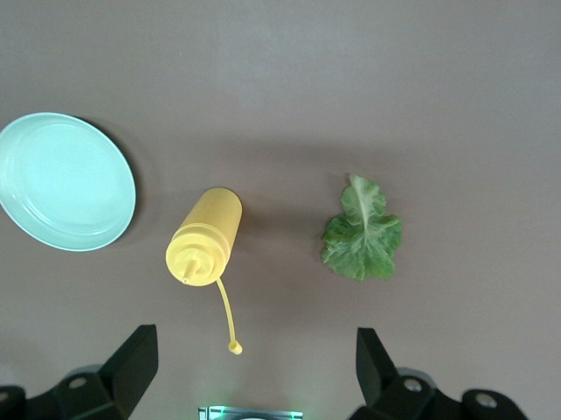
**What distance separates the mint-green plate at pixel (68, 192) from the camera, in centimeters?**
About 49.0 centimeters.

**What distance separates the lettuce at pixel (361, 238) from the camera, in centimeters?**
About 49.0 centimeters.

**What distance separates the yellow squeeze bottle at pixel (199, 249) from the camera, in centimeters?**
About 33.2 centimeters.

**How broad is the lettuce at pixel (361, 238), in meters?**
About 0.106 meters.

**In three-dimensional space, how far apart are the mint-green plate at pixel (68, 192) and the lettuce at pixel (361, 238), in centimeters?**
About 43.1 centimeters.

